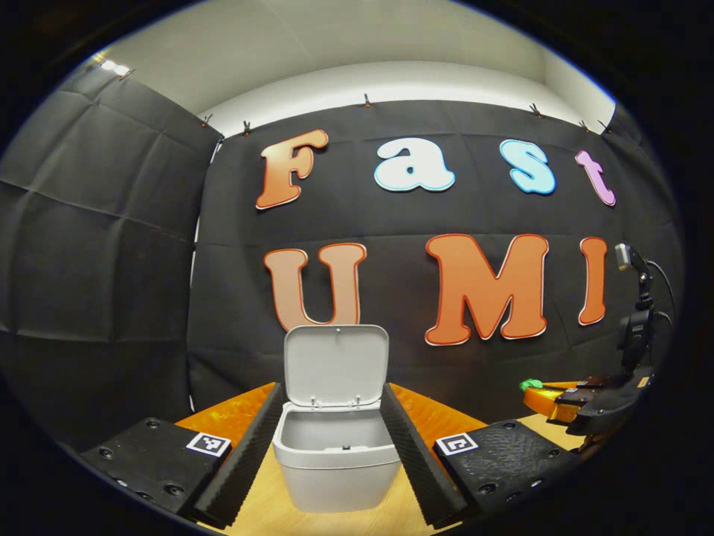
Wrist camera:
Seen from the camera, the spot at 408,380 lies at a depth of 59.2 centimeters.
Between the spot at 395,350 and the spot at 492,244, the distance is 42.7 centimeters.
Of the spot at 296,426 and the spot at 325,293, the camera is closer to the spot at 296,426.
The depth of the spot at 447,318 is 58.9 centimeters.
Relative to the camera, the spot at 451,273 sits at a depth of 59.8 centimeters.
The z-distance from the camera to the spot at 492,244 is 59.2 centimeters.
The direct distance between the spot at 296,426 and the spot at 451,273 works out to 56.9 centimeters.
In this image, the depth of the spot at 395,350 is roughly 60.7 centimeters.
